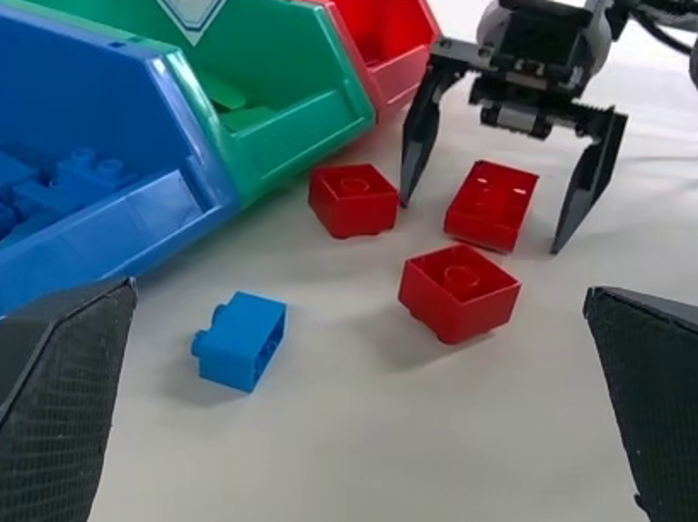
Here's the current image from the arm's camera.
Q1. Grasp planning: width of the red block at (453, 289) in millimetres? A rough figure will do. Just the number.
A1. 42

Q2. Please determine how far apart the red bin at (380, 12) and the green block at (278, 128) are. (in millimetres) A rough figure will do. Just the number.
A2. 199

Q3. At what distance from the camera does the red bin at (380, 12) appear in millimetres? A rough figure will do. Just the number.
A3. 447

Q4. Estimate how far from the lens the green block at (278, 128) is. (in millimetres) A rough figure will do. Just the number.
A4. 292

Q5. what is distance of the red block at (453, 289) to the camera
(in millimetres) A rough figure will do. Just the number.
A5. 247

